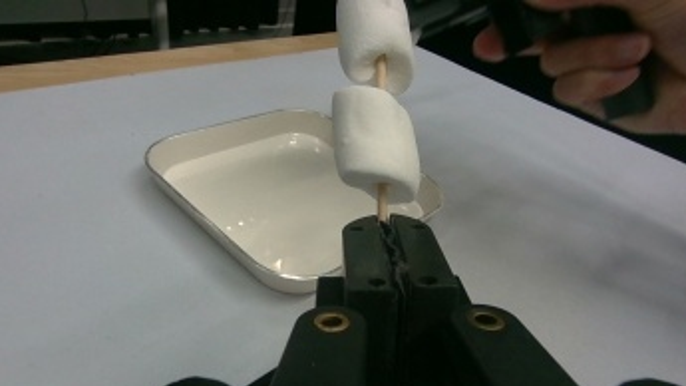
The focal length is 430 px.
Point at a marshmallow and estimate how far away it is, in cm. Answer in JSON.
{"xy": [372, 20], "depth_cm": 13.3}
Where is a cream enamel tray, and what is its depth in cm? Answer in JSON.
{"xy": [243, 172], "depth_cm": 29.1}
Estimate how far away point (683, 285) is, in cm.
29.8
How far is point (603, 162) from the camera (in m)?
0.435
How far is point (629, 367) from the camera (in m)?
0.230
